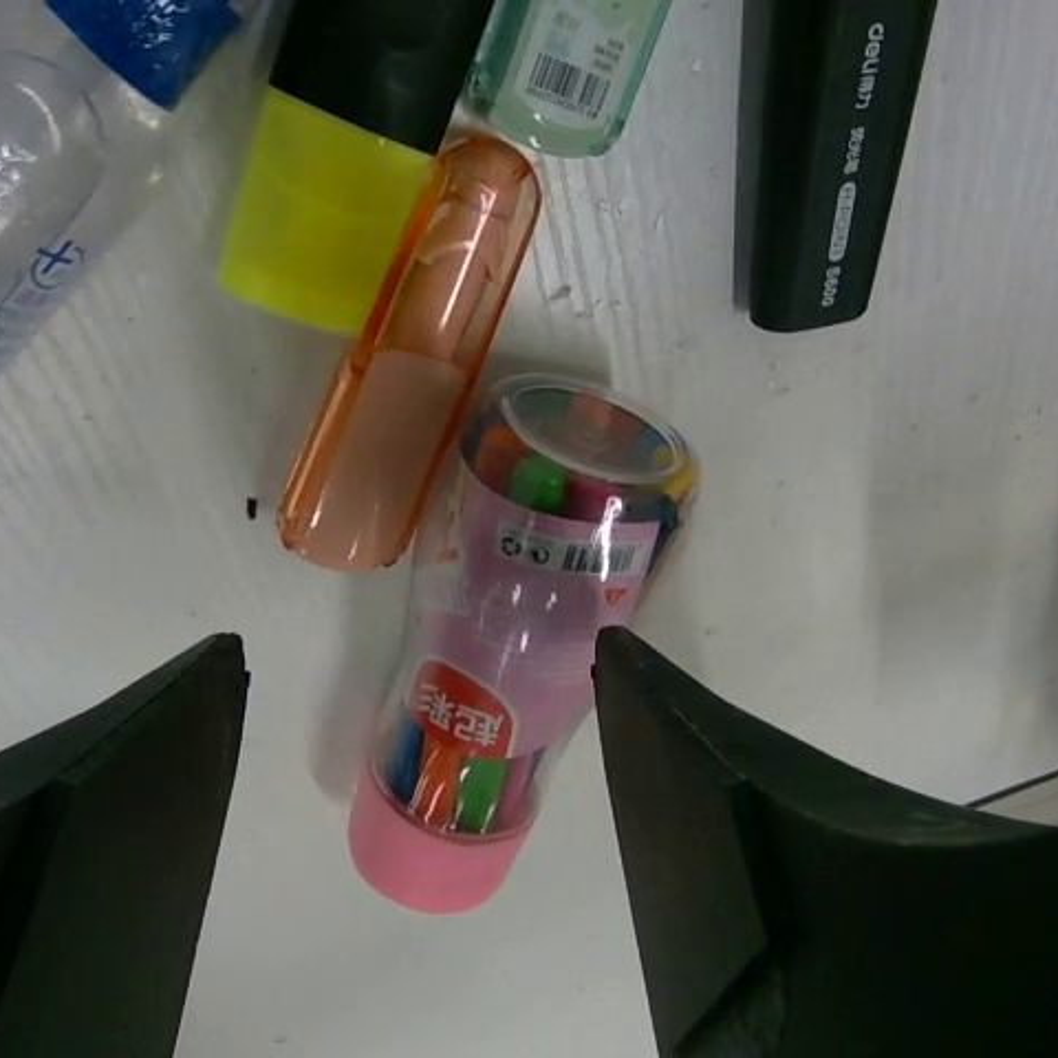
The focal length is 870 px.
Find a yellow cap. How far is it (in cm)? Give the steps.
Position in the image: (329, 188)
Edge pixels: (271, 312), (352, 125)
Apparent size = sqrt((352 - 271)^2 + (312 - 125)^2) = 204 px
Real size: about 3.1 cm
Depth = focal length * real size / apparent size = 870 * 3.1 / 204 = 13.2 cm
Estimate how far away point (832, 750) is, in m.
0.271
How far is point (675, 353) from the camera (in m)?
0.179
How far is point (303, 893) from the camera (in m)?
0.259
